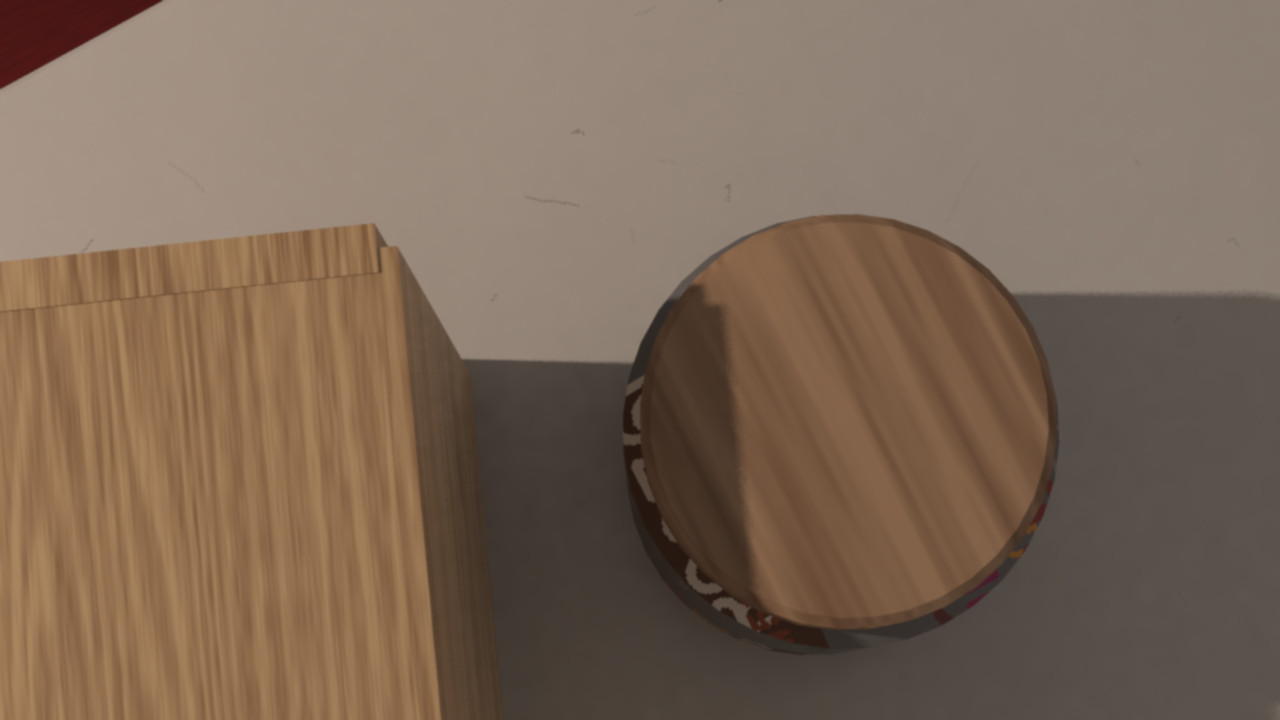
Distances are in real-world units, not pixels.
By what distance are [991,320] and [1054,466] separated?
0.036m

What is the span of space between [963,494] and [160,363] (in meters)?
0.153

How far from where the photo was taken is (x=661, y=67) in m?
0.580

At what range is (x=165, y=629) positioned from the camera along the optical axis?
0.395m

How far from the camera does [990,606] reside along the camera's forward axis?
0.561 metres

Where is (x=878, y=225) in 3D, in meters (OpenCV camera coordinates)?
(0.046, -0.026, 0.457)

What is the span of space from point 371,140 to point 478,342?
57 mm

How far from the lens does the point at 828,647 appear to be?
46.5 centimetres

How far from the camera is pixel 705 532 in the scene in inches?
17.66

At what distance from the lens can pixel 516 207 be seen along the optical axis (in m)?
0.575

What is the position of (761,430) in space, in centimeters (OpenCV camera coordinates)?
(2.3, 1.3, 45.1)

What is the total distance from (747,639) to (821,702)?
0.127 feet

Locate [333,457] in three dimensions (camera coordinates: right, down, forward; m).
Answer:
(-0.052, 0.016, 0.399)

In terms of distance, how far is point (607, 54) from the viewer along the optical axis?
1.904 feet

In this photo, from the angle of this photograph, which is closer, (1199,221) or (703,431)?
(703,431)

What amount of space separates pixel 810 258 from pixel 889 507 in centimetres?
5.0

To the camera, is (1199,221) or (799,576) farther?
(1199,221)

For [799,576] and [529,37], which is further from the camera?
[529,37]

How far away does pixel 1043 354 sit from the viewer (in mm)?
455

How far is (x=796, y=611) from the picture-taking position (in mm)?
447
